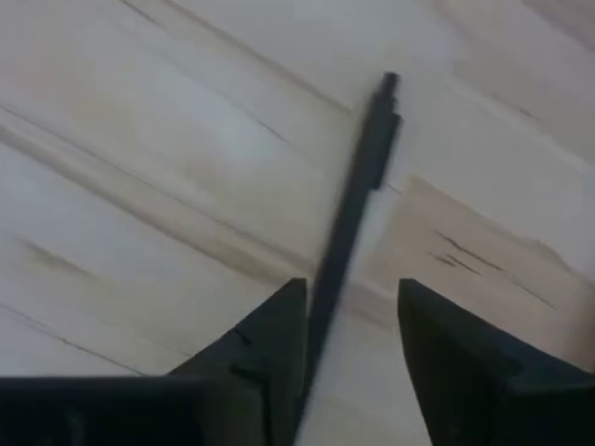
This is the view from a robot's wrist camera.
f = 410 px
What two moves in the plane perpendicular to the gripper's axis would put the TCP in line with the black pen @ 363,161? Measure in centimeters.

0.7 centimeters right and 2.5 centimeters up.

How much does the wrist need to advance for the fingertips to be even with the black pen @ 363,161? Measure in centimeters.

Approximately 5.4 centimeters.

